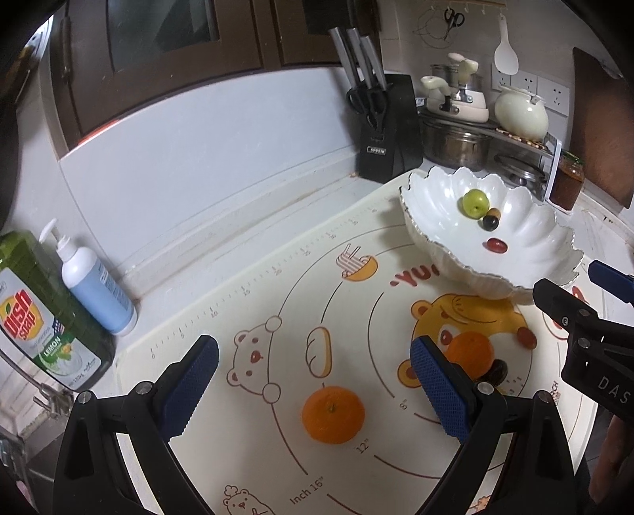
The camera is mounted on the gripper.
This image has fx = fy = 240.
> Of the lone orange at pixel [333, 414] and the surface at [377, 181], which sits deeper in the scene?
the surface at [377, 181]
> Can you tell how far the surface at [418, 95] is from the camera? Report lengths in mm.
520 millimeters
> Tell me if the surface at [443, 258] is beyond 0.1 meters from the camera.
yes
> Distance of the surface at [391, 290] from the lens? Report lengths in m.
0.272 meters
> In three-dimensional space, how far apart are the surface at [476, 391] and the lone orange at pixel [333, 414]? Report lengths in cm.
11.3 centimeters
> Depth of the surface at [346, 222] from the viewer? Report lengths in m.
0.380 meters
